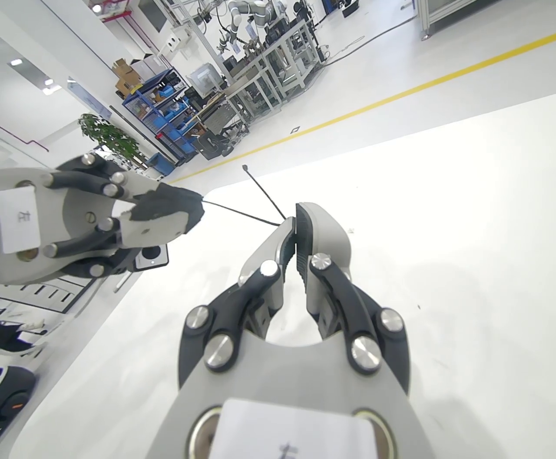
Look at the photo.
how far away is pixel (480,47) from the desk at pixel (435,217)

About 225.0 cm.

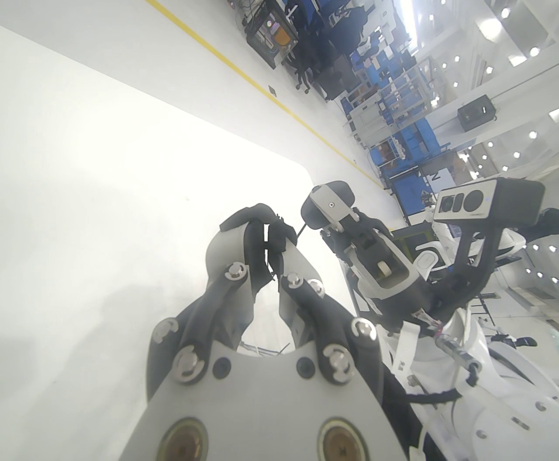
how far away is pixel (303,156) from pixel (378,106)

About 376.8 cm.

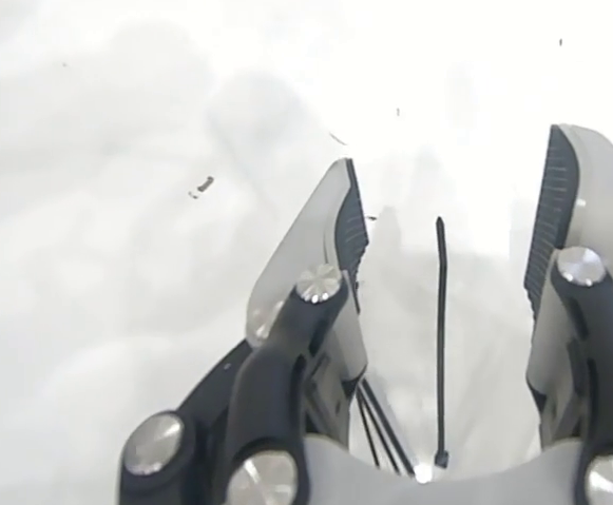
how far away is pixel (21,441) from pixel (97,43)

About 16.9 cm.

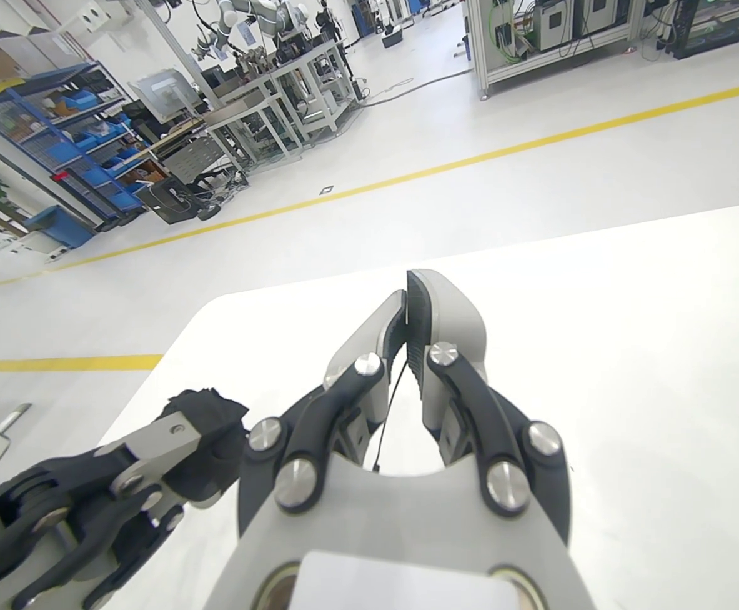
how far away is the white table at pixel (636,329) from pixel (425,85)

About 422.1 cm.

